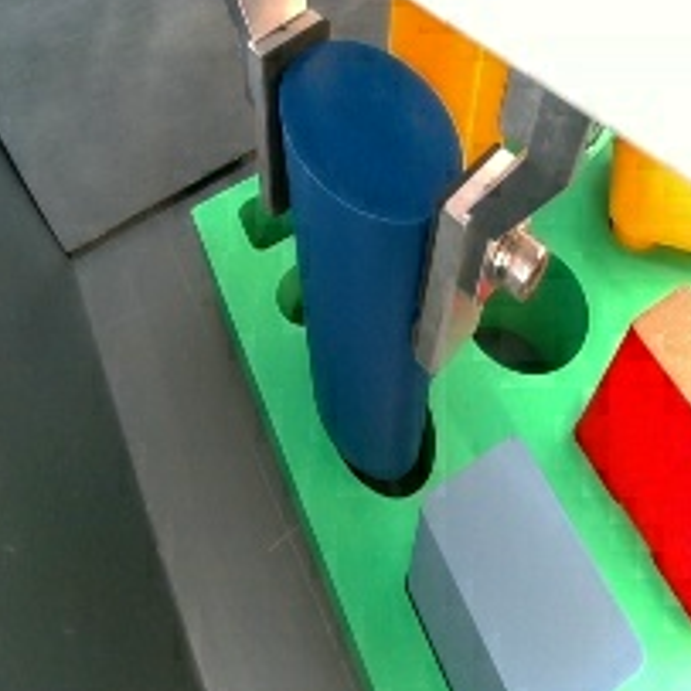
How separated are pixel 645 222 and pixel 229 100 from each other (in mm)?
235

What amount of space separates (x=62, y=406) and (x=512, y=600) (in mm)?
190

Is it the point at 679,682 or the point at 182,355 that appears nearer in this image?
the point at 679,682

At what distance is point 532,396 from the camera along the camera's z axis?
0.207 m

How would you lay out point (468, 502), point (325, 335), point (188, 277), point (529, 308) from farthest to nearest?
point (188, 277) → point (529, 308) → point (325, 335) → point (468, 502)

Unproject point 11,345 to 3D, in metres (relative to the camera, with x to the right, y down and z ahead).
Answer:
(-0.135, 0.000, 0.209)

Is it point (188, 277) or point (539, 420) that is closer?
point (539, 420)

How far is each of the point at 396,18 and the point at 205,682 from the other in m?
0.207

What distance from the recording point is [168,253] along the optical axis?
31.0cm

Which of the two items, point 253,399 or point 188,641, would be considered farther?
point 253,399

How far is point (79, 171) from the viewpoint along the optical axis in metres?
0.303

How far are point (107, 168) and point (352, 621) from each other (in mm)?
245

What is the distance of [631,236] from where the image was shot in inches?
9.02

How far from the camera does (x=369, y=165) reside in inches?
4.98

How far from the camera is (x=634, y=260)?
9.24 inches

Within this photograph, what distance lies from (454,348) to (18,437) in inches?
6.06

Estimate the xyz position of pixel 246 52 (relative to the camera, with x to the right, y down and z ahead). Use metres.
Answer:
(-0.027, -0.059, 0.144)

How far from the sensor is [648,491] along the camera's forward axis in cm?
17.3

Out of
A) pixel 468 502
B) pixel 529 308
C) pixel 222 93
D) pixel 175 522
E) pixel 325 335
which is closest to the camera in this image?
pixel 468 502

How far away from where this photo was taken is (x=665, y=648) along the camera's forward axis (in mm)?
168

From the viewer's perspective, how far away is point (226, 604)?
0.734 feet

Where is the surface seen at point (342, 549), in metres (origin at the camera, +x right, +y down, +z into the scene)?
(-0.001, 0.053, 0.183)

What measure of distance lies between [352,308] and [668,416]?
96 millimetres
